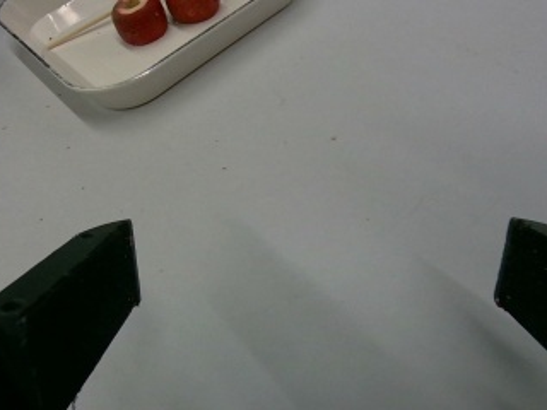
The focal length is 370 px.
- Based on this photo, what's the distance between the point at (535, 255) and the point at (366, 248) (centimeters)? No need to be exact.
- 5 cm
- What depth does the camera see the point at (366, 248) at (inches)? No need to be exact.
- 5 in
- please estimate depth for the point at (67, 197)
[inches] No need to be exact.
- 6 in
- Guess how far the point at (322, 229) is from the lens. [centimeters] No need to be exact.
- 13 cm
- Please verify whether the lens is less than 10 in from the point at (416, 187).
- yes
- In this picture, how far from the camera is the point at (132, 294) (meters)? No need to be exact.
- 0.09 m
